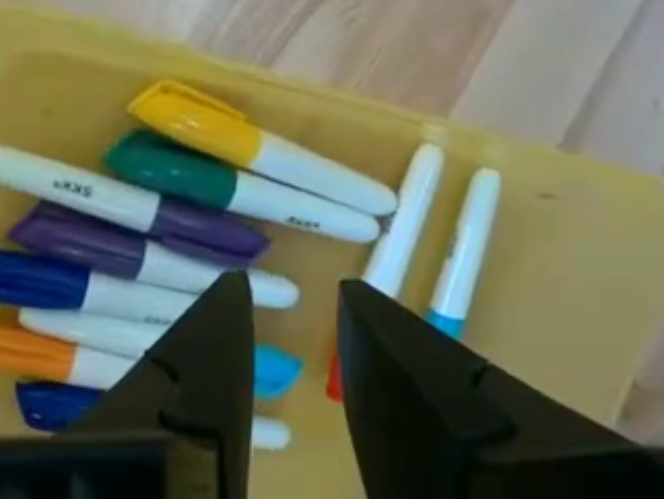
horizontal and vertical end effector correction for the marker near [188, 114]	left 25 mm, up 13 mm
the yellow tray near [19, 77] distance from fingertips	114 mm
the marker near [188, 114] approach-axis distance ahead of gripper	80 mm
